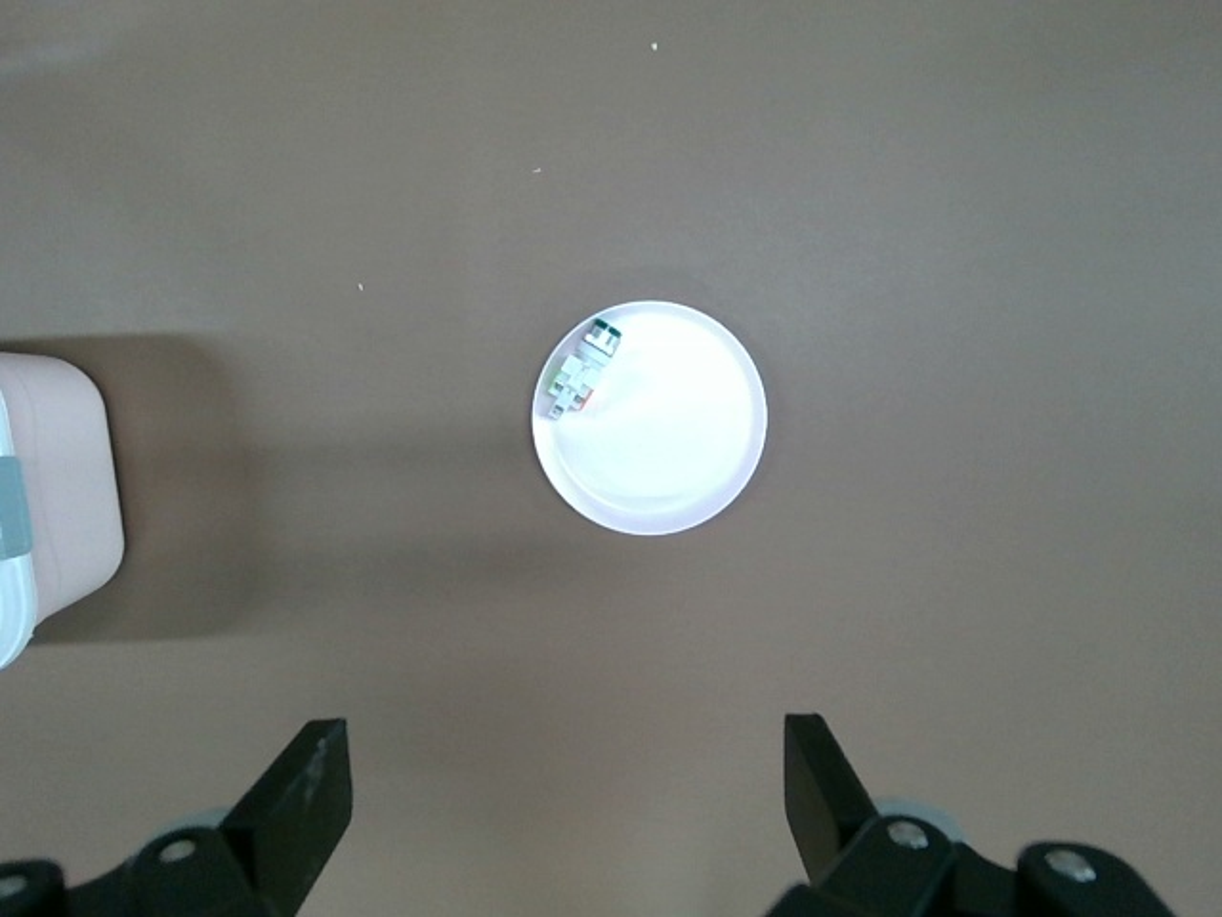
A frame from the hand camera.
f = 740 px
Question: For a two-finger grasp, how wide is the small white plate?
1. 18.3 centimetres 2. 31.5 centimetres 3. 10.7 centimetres
Answer: 1

Question: Give the depth of the small white plate relative to the camera.
1. 239.8 centimetres 2. 59.8 centimetres 3. 119.8 centimetres 4. 29.9 centimetres
Answer: 2

